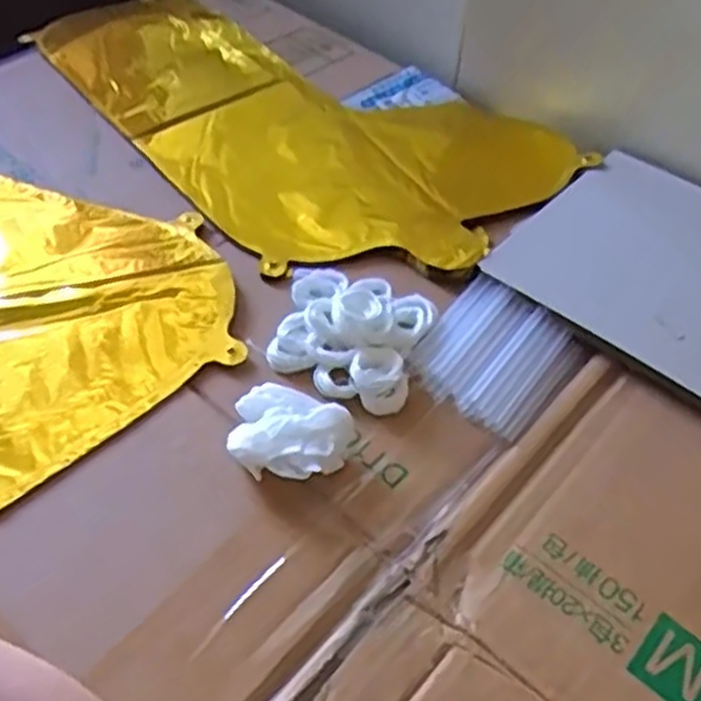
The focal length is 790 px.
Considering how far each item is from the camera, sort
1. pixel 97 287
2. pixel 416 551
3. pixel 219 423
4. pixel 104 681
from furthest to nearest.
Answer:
pixel 97 287, pixel 219 423, pixel 416 551, pixel 104 681

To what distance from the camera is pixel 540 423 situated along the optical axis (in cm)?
40.7

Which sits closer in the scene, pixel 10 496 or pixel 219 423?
pixel 10 496

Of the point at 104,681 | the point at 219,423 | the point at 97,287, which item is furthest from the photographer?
the point at 97,287

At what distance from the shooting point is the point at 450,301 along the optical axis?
0.455m

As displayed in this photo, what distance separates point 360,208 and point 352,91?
16.5 centimetres

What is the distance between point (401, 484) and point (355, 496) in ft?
0.075

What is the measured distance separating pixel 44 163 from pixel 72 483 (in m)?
0.256

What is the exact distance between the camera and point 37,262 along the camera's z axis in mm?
453

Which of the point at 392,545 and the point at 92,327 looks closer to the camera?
the point at 392,545

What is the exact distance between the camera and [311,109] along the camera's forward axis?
57.4 cm

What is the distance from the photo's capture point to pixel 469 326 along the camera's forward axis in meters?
0.439

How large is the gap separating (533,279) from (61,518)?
286 mm

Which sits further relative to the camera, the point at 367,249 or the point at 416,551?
the point at 367,249

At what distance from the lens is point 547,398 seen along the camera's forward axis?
0.417 m

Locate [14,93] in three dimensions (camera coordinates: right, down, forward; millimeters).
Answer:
(-244, -187, 574)

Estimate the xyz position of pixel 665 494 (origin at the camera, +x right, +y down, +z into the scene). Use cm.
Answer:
(15.2, 6.9, 38.5)

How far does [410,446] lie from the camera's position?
39.5 cm

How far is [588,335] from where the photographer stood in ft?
1.467

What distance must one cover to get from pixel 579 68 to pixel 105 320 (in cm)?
43.2

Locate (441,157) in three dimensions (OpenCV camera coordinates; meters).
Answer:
(0.062, -0.131, 0.539)

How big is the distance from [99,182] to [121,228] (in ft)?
0.230

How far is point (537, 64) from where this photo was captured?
2.067 ft
